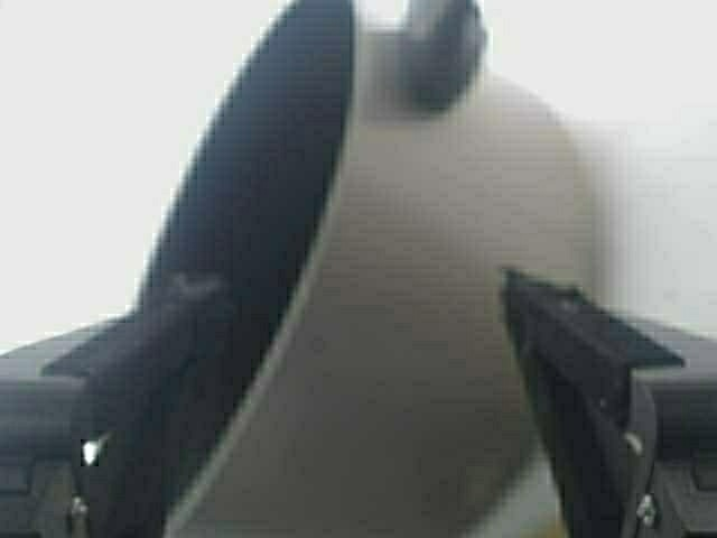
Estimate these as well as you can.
> Estimate depth: pixel <211, 238>. Answer in millimetres. No need to be exact. Digits only.
416
> Could you estimate how far pixel <436, 324> is from the camera? Answer in millimetres. No need to be exact. Digits only.
197
> From the camera's point of view, which is nearer: pixel <192, 177> or pixel <352, 334>?
pixel <352, 334>
